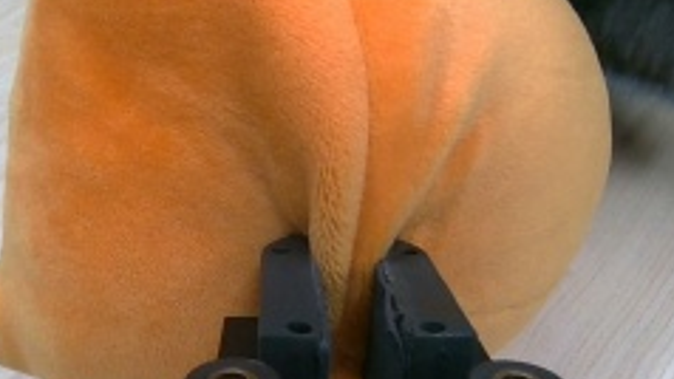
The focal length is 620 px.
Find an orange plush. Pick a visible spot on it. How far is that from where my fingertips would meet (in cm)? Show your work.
Where the fingertips would meet: at (342, 292), depth ≈ 11.2 cm
Orange plush: at (310, 100), depth ≈ 8.9 cm
Ahead = object depth − fingertip depth = 8.9 − 11.2 = -2.3 cm
Right of the fingertips ≈ -0.7 cm
Down from the fingertips ≈ -2.9 cm
Total distance = √(ahead² + right² + down²) = √((-2.3)² + (-0.7)² + (-2.9)²) = 3.8 cm
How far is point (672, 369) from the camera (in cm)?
17.1
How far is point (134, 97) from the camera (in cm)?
9.6
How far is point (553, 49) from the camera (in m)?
0.11
